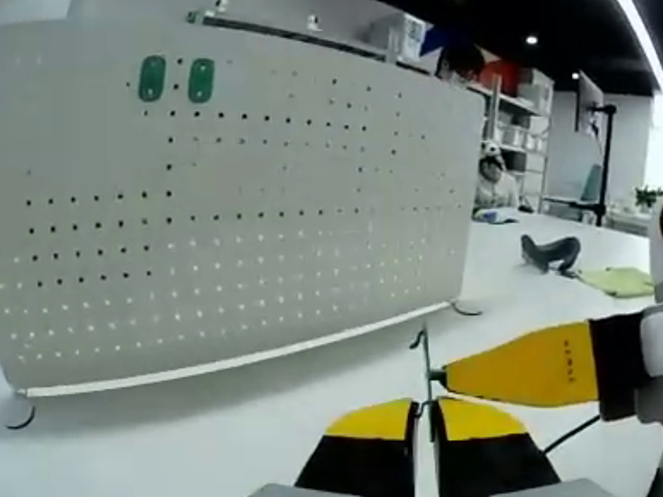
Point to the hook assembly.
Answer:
(427, 364)

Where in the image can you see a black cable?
(567, 436)

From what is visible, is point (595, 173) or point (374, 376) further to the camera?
point (595, 173)

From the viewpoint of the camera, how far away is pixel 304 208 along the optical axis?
0.419 m

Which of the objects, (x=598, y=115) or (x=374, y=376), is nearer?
(x=374, y=376)

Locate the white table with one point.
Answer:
(117, 461)

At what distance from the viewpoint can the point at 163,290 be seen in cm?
35.4

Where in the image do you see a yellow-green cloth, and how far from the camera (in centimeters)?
[619,278], 70.6 centimeters

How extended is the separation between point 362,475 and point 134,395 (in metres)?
0.374

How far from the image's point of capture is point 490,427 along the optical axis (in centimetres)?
7.7

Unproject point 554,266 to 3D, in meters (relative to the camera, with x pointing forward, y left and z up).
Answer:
(0.830, -0.584, -0.055)

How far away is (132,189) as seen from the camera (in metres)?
0.314

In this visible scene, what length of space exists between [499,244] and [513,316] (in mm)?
586

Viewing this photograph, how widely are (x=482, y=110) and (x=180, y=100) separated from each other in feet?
1.541

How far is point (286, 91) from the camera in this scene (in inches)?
14.45

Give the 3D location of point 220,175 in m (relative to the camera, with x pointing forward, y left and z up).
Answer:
(0.358, 0.117, 0.072)

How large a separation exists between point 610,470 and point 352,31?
3.574m

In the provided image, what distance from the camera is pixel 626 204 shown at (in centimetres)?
268.0

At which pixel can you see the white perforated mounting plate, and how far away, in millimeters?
(220, 221), 371 millimeters

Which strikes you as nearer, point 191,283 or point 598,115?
point 191,283

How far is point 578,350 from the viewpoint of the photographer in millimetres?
85

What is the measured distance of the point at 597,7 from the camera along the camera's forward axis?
7.959 feet
